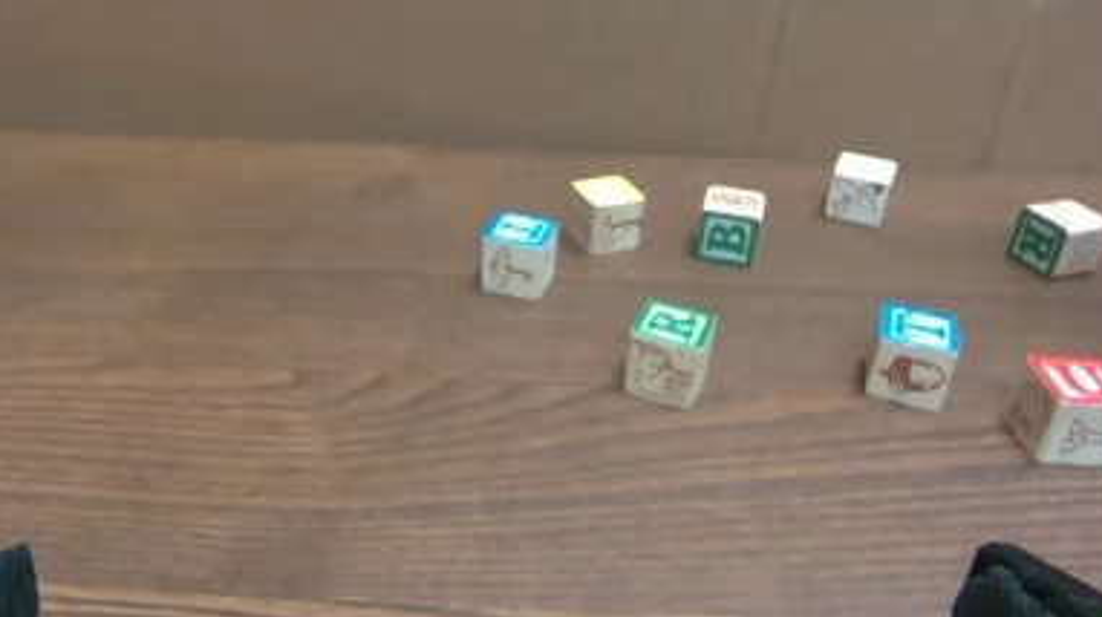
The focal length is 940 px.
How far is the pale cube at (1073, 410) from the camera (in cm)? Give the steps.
Real size: about 4.4 cm
Endpoints: (1051, 463), (1095, 359)
Apparent size = sqrt((1095 - 1051)^2 + (463 - 359)^2) = 113 px
Distance from the camera = focal length * real size / apparent size = 940 * 4.4 / 113 = 36.6 cm
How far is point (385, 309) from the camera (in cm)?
45.0
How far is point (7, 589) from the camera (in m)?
0.093
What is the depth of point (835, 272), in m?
0.487
